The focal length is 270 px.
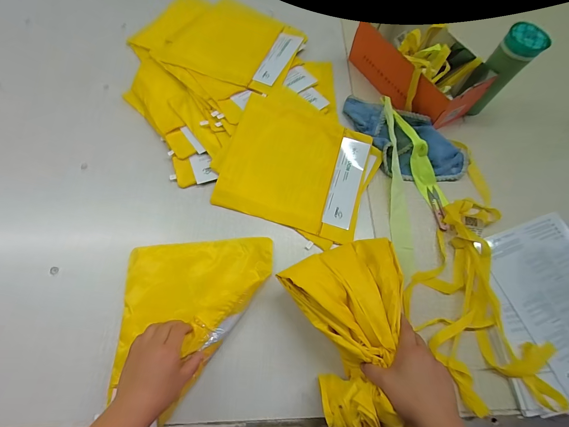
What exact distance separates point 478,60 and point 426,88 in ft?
0.395

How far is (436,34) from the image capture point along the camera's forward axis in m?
0.649

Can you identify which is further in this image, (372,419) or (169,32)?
(169,32)

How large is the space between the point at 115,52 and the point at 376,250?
0.792 meters

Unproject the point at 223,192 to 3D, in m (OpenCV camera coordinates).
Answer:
(-0.126, -0.044, 0.566)

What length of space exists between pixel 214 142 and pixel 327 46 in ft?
1.550

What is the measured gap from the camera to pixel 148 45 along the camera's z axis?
714 millimetres

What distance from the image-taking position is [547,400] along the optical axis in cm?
45.6

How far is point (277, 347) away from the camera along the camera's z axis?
18.57 inches

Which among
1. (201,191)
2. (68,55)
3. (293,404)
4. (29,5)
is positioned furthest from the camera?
(29,5)

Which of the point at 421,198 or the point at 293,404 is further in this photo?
the point at 421,198

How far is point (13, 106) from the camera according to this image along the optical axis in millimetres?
637

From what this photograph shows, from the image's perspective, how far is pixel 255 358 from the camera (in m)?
0.463

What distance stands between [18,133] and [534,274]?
3.672 ft

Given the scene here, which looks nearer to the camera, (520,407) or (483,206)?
(520,407)

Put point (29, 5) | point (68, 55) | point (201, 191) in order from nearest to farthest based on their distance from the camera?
point (201, 191), point (68, 55), point (29, 5)

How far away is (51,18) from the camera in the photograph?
0.754m

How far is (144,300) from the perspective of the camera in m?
0.477

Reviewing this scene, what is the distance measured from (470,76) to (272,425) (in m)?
0.806

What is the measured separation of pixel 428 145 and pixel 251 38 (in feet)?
1.740

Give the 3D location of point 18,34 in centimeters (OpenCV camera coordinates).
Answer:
(-71.3, -48.0, 73.3)

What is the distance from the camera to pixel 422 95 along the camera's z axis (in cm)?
62.3

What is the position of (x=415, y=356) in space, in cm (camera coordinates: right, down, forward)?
(17.6, 19.1, 36.6)
